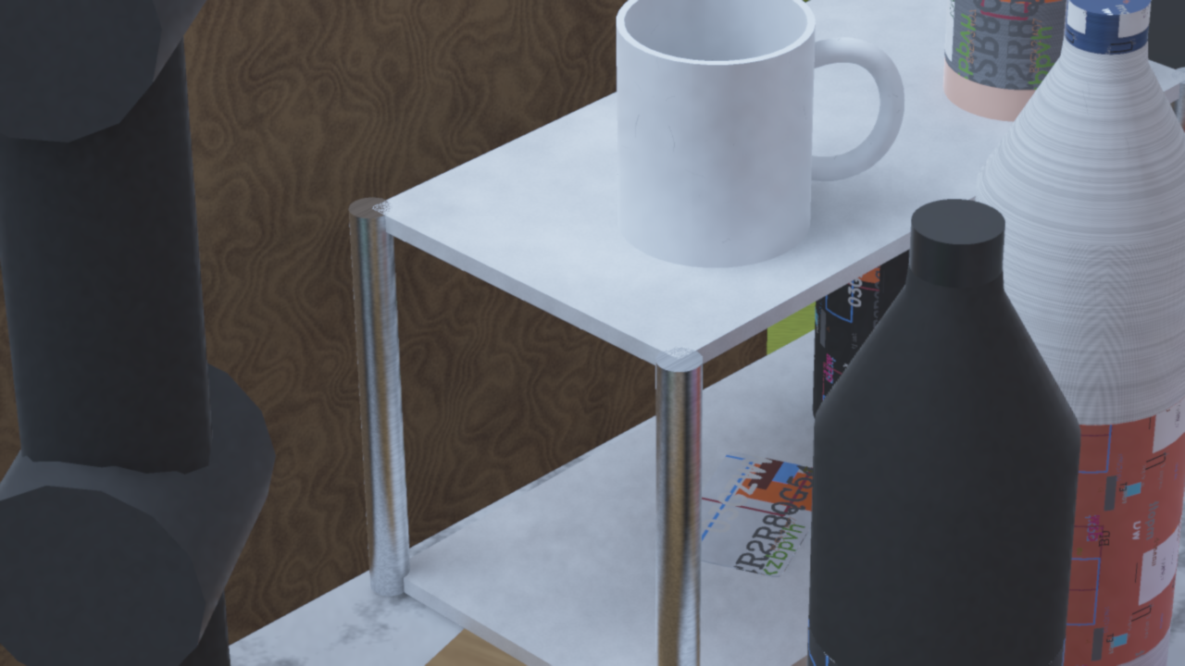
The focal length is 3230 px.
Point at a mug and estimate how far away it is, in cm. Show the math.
Position in the image: (729, 126)
Opposite edges: (617, 134), (897, 134)
Span in pixels = 897 - 617 = 280 px
Real span ≈ 11.1 cm
Distance = focal length × real span / span in pixels = 3230 × 11.1 / 280 = 128.0 cm
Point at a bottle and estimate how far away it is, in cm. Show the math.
Position in the image: (944, 473)
Opposite edges: (813, 430), (1081, 438)
Span in pixels = √((1081 - 813)² + (438 - 430)²) = 268 px
Real span ≈ 8.7 cm
Distance = focal length × real span / span in pixels = 3230 × 8.7 / 268 = 104.9 cm
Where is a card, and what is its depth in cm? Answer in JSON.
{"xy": [755, 513], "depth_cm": 142.4}
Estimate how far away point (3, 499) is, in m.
1.06
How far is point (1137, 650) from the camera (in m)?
1.27
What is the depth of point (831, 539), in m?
1.06
